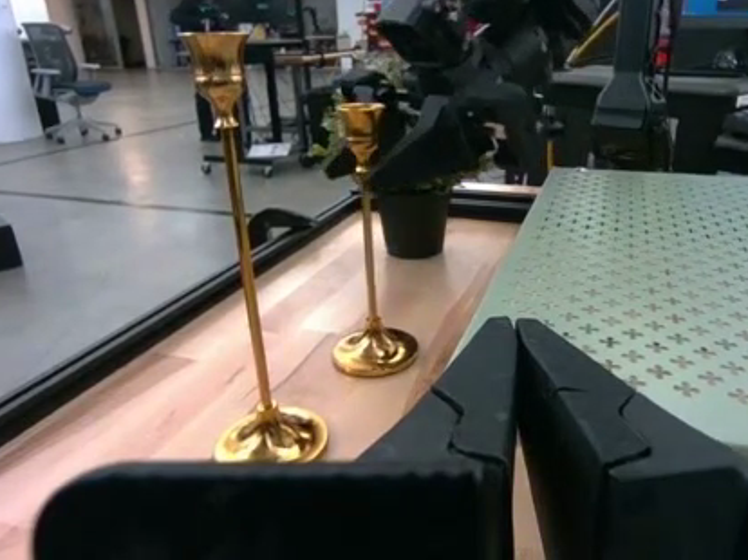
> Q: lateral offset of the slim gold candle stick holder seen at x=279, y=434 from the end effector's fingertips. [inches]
5 left
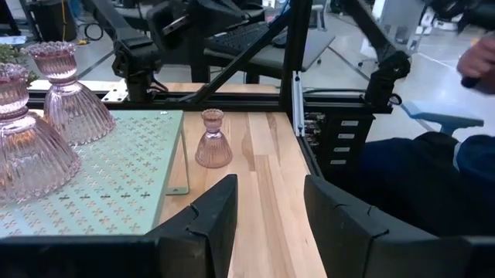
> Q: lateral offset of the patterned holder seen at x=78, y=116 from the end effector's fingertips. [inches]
7 left
